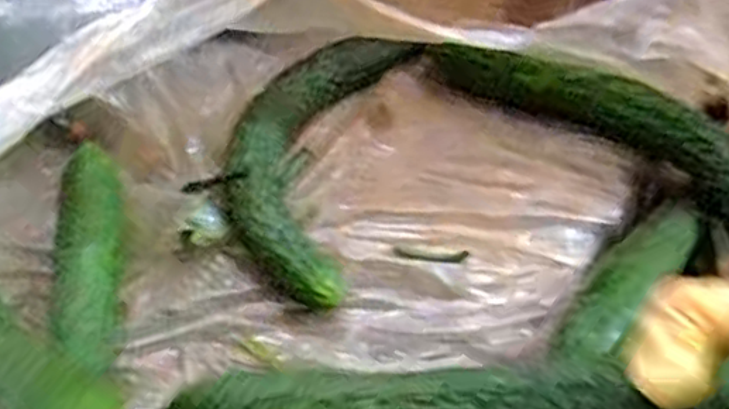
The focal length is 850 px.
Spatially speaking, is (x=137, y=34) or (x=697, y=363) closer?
(x=697, y=363)

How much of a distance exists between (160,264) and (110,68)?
11.4cm

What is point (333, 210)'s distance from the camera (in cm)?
49.9

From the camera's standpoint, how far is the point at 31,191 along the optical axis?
512 millimetres

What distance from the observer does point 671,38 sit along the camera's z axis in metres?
0.496

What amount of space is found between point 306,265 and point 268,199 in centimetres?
4.8

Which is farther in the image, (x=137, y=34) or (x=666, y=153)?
(x=666, y=153)

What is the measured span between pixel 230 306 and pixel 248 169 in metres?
0.081

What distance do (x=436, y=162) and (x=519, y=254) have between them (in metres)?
0.084

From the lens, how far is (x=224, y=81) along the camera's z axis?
0.551 metres

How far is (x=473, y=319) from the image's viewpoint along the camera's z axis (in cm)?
47.1

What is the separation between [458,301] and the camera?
0.476 m

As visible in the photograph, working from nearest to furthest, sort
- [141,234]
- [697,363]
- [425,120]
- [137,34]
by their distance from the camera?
[697,363], [137,34], [141,234], [425,120]

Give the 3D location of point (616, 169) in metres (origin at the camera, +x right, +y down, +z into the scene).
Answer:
(0.157, -0.021, 0.541)

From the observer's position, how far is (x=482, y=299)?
0.477 m

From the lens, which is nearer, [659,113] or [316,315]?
[316,315]

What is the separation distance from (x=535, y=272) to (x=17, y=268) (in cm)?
29.5

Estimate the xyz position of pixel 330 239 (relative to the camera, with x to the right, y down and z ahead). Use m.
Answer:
(-0.019, 0.020, 0.485)

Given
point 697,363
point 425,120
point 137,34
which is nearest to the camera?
point 697,363

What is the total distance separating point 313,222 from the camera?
0.492 metres

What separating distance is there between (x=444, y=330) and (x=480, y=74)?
0.186 m

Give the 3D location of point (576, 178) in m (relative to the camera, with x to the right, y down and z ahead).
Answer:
(0.130, -0.016, 0.535)

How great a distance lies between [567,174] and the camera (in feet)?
1.759
